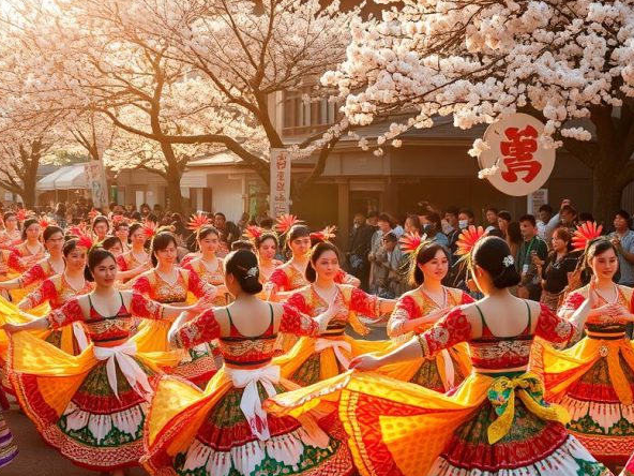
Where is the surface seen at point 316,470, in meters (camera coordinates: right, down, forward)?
(0.00, 1.30, 5.79)

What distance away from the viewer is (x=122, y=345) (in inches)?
289

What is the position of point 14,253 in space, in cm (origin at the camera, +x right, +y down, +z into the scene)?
(-368, 19, 1259)

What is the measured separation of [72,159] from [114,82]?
35241 millimetres

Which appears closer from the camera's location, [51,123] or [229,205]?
[51,123]

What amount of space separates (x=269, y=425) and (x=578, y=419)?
8.14ft

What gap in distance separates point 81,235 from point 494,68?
6.01m

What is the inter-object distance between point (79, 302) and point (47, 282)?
1.28 meters

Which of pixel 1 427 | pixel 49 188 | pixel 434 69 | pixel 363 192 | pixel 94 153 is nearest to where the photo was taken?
pixel 1 427

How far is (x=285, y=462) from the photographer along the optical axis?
5741mm

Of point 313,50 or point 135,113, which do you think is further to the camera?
point 135,113

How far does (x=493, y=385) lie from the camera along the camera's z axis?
207 inches

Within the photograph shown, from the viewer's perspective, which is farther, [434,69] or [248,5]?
[248,5]

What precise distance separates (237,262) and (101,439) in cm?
198

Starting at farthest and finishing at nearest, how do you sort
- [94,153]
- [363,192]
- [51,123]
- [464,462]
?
[94,153] → [363,192] → [51,123] → [464,462]

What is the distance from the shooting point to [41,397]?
290 inches

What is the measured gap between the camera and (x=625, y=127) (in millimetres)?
13892

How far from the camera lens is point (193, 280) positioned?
31.3 ft

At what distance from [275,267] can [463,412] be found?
508 centimetres

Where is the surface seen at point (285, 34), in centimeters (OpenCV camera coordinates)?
(-63, -404, 2052)

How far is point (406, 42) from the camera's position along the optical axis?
47.7 feet

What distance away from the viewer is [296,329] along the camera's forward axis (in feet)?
20.1

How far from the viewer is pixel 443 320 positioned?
5.31m
